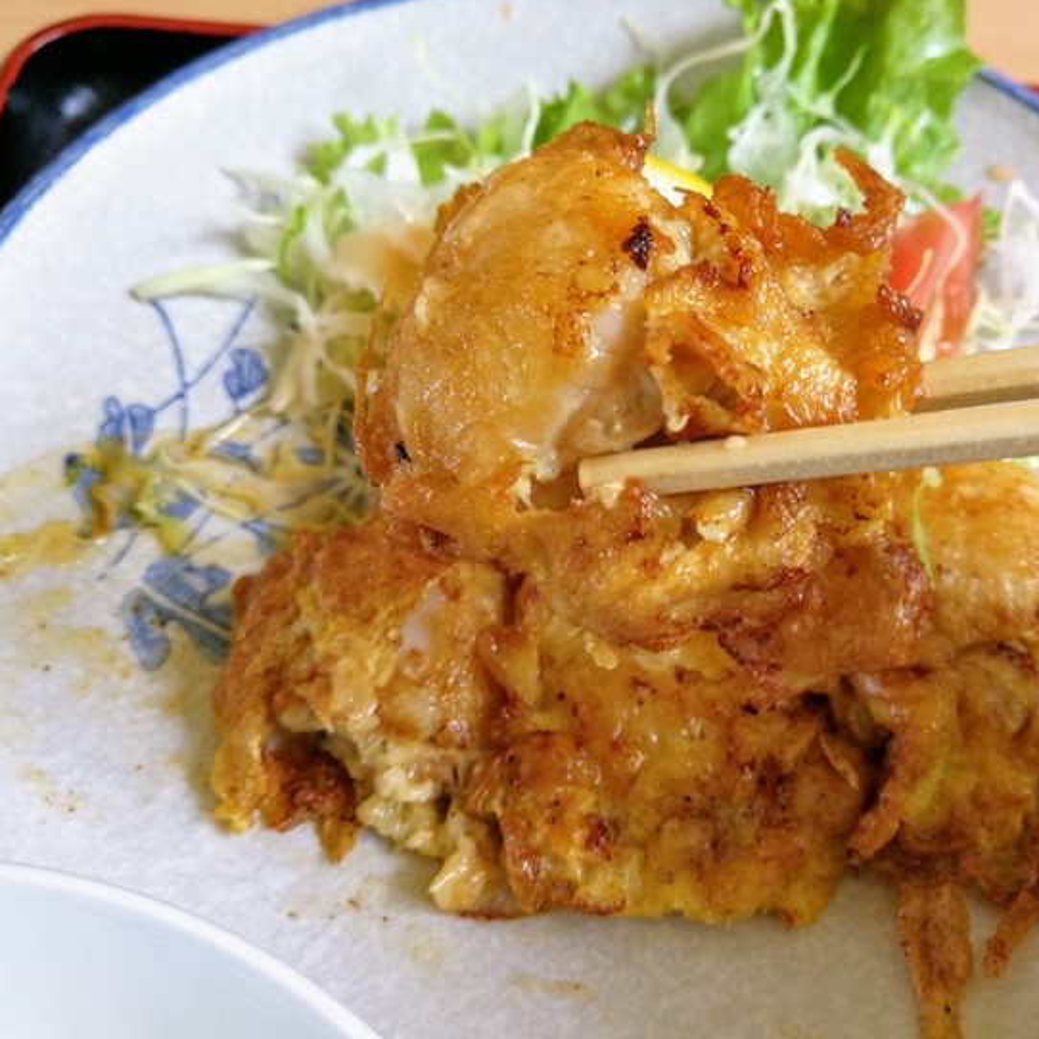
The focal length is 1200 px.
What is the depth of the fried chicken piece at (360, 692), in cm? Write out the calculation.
Opposite edges: (294, 536), (509, 910)
Real size ≈ 6.1 cm
Size in the image = √((509 - 294)² + (910 - 536)²) = 431 px
Depth = focal length · real size / size in the image = 1200 · 6.1 / 431 = 17.0 cm
